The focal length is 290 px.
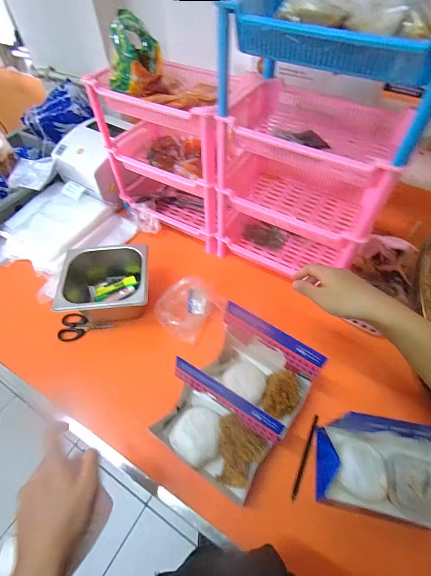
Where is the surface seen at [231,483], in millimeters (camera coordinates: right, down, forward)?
(24, 287, 425)

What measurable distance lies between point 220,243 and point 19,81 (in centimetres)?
122.0

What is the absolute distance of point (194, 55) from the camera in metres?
0.821

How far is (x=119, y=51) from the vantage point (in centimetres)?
52.6

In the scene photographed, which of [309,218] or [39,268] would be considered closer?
[309,218]

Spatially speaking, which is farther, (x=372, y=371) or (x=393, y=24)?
(x=372, y=371)

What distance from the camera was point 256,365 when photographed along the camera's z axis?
572 mm

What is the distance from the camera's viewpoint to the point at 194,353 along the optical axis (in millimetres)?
601

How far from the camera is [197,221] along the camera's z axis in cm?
81.5

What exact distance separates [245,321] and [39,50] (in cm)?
102.3

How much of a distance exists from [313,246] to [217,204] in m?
0.286

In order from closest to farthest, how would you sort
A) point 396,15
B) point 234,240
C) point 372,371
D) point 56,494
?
point 56,494
point 396,15
point 372,371
point 234,240

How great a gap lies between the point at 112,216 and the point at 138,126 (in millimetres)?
236

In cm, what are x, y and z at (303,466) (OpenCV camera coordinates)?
(14.5, 29.4, 47.7)

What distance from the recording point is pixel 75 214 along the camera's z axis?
30.02 inches

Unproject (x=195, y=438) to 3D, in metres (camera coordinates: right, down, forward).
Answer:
(-0.032, 0.240, 0.461)

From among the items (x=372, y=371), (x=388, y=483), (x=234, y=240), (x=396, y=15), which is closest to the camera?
(x=396, y=15)

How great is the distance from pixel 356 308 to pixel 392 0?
39.3cm

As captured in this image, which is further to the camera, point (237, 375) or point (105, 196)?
point (105, 196)

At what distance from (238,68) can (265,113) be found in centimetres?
19.2

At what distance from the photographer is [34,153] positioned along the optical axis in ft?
3.051

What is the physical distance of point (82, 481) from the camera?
1.022 feet

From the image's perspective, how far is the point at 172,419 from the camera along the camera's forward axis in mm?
488
